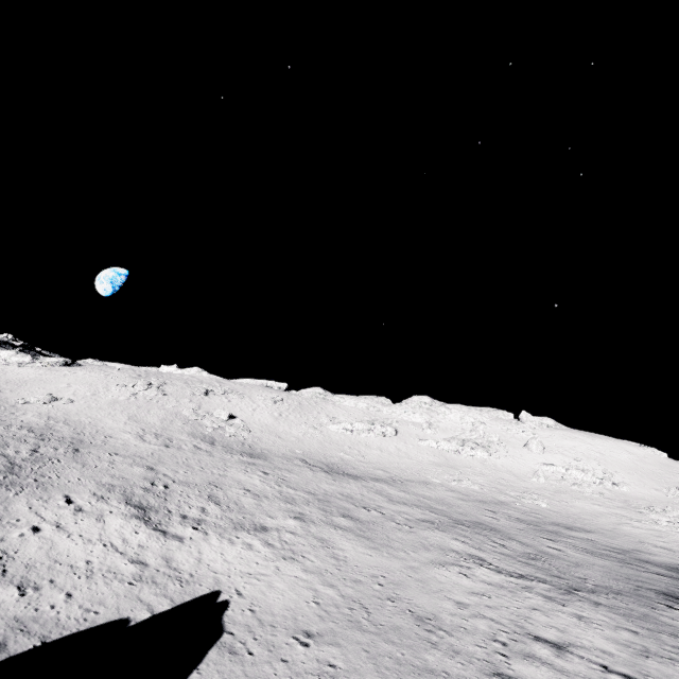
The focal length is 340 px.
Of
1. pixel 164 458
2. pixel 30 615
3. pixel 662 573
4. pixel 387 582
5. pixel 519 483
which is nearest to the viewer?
pixel 30 615

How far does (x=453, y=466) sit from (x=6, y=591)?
49.6 metres

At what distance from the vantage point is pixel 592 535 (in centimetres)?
3253

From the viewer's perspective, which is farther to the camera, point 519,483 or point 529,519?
point 519,483

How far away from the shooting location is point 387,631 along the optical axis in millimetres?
13523

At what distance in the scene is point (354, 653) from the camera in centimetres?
1218

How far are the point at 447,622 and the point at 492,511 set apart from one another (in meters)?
24.9

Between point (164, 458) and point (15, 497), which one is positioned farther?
point (164, 458)

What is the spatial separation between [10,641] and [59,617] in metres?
1.57

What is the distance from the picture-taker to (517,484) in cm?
4709

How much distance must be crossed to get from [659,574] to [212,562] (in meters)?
29.3

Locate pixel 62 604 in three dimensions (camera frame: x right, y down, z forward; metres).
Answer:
(-10.59, 10.10, 12.95)

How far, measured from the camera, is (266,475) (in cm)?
3269

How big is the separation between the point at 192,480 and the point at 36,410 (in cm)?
2621

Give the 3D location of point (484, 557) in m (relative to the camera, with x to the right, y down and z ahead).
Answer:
(9.16, 13.79, 21.47)

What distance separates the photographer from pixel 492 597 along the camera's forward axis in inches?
649

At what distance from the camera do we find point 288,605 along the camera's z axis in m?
14.9

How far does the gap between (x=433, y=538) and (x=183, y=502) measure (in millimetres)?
17679

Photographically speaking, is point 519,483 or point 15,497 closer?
point 15,497

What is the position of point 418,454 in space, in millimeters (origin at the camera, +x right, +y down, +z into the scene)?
(12652, 18426, 54344)

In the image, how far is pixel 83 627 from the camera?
12039 mm

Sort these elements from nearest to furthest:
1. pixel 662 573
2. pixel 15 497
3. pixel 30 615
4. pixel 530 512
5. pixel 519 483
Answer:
pixel 30 615 < pixel 15 497 < pixel 662 573 < pixel 530 512 < pixel 519 483

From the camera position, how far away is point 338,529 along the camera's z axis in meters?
23.3
